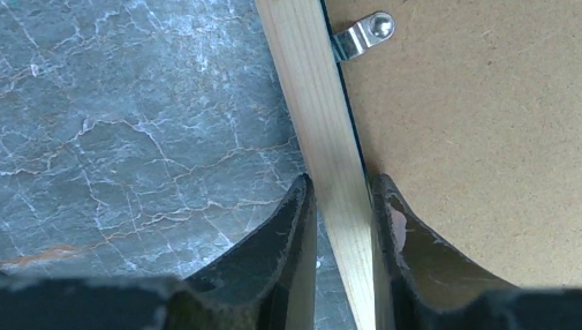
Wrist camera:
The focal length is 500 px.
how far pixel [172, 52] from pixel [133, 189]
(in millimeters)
48 millimetres
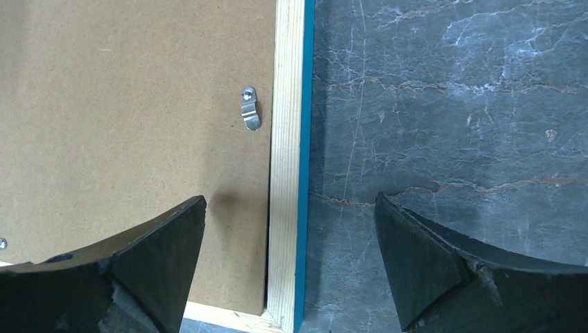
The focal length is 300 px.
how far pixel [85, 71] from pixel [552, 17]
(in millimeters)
243 millimetres
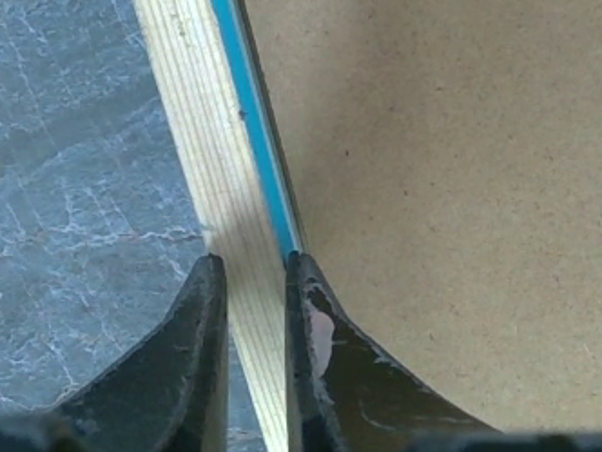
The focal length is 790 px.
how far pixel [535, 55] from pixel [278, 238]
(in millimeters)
58 millimetres
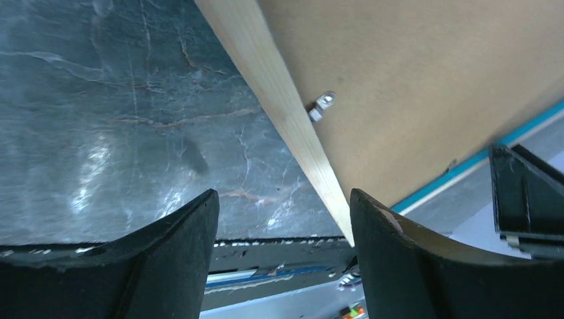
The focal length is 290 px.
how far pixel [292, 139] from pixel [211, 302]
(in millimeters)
222 millimetres
